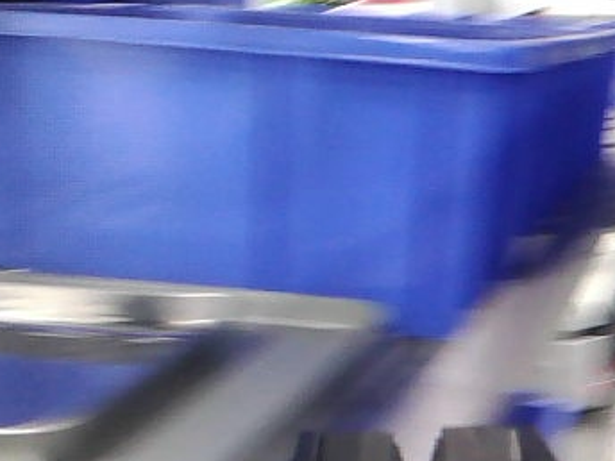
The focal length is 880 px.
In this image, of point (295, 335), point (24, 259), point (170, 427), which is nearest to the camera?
point (170, 427)

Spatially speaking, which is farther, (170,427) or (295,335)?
(295,335)

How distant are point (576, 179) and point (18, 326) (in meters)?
0.435

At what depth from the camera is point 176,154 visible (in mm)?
518

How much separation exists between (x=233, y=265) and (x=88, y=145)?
0.110 meters

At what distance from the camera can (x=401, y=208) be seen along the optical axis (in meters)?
0.477

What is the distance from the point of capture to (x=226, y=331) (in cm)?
45.4

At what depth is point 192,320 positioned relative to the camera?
0.483m

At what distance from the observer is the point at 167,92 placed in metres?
0.510

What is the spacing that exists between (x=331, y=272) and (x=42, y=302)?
0.158m

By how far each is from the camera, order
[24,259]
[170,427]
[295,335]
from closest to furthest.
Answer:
[170,427], [295,335], [24,259]

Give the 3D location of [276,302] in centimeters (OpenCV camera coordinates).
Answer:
(-1.7, 3.9, 48.8)

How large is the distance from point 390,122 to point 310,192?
6.1 cm

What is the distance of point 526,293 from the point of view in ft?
1.720

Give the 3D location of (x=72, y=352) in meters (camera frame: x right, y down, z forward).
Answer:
(-0.115, 0.061, 0.459)

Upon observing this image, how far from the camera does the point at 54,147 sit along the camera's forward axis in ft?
1.793

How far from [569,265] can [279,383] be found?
269 millimetres

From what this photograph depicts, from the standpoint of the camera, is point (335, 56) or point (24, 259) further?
point (24, 259)

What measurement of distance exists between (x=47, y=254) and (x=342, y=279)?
18.9cm

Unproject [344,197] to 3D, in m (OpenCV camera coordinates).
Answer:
(0.020, -0.018, 0.487)

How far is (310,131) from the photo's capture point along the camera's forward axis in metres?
0.486

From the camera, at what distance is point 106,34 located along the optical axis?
1.692 ft

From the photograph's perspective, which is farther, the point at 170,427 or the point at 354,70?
the point at 354,70
